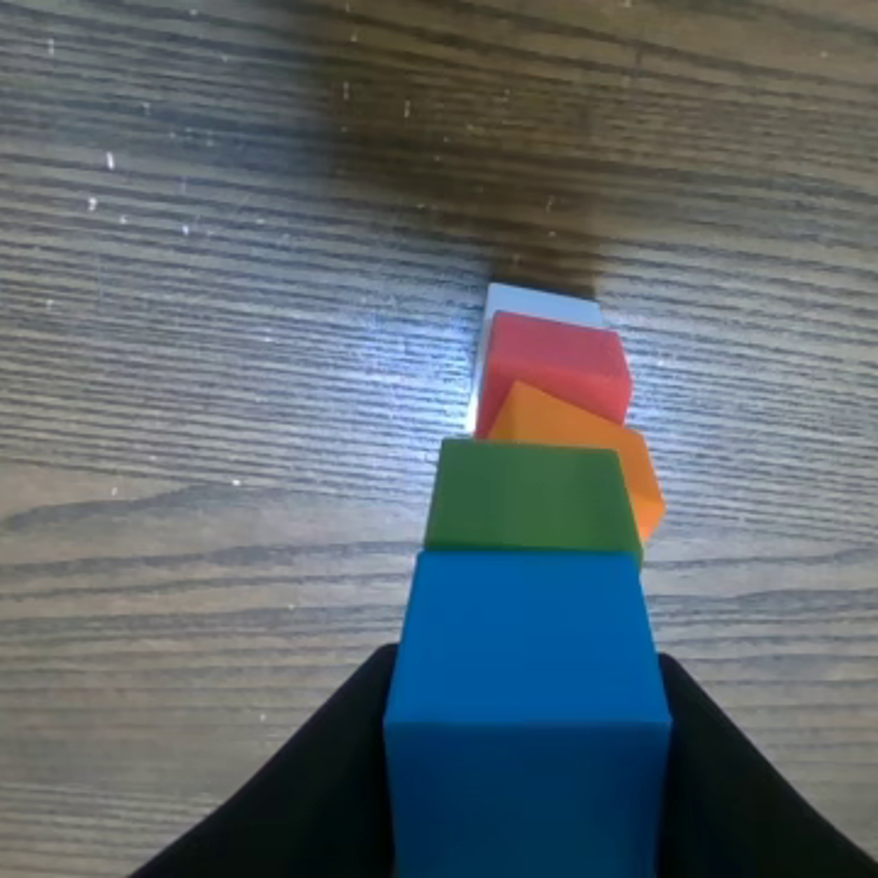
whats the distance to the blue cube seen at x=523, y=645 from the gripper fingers Approx. 2.3 centimeters
